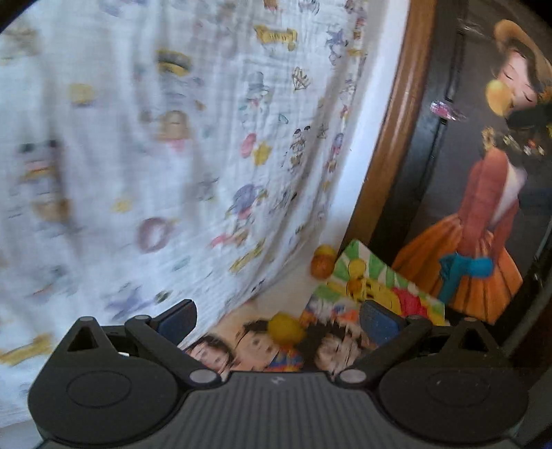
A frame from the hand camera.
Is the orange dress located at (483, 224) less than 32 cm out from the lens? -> no
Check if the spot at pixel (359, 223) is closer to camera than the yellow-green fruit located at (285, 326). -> no
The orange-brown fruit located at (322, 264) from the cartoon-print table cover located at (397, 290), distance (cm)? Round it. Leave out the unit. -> 25
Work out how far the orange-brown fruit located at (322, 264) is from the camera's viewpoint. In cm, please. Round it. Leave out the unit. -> 66
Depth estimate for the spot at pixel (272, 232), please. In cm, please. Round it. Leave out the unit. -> 40
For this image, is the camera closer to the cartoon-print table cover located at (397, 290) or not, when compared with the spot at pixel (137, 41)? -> no
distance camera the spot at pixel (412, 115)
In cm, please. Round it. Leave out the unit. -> 55
